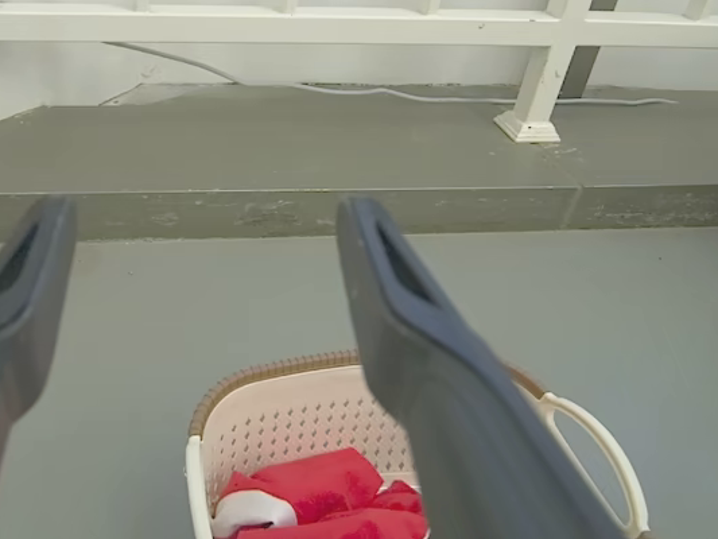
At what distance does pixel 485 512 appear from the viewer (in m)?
0.069

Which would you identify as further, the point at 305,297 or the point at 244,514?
the point at 305,297

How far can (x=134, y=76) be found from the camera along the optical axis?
1069 millimetres

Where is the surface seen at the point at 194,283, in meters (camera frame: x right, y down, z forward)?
(-0.199, 0.020, 0.801)

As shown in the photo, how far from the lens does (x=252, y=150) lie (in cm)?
93.7

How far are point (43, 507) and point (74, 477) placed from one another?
0.037 m

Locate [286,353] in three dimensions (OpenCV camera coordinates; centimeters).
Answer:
(-8.0, 9.3, 74.6)

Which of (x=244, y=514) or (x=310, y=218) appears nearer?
(x=244, y=514)

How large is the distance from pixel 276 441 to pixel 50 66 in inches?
27.39

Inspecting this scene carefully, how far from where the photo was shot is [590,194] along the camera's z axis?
1011 mm

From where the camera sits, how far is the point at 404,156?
993 mm

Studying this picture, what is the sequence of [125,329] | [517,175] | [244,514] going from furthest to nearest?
[517,175]
[125,329]
[244,514]

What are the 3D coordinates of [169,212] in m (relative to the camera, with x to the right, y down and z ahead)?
(-0.242, -0.072, 0.830)

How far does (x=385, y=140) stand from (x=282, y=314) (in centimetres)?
36.0

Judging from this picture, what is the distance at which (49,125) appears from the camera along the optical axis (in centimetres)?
90.1

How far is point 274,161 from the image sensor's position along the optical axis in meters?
0.922

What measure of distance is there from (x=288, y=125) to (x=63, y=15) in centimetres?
38.7

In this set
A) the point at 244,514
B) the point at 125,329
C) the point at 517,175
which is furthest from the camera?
the point at 517,175

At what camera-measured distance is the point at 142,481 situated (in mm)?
595

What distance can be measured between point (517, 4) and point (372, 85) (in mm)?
304

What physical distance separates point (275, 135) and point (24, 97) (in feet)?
1.296

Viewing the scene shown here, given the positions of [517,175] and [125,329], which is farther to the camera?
[517,175]

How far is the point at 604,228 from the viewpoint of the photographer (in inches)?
41.47
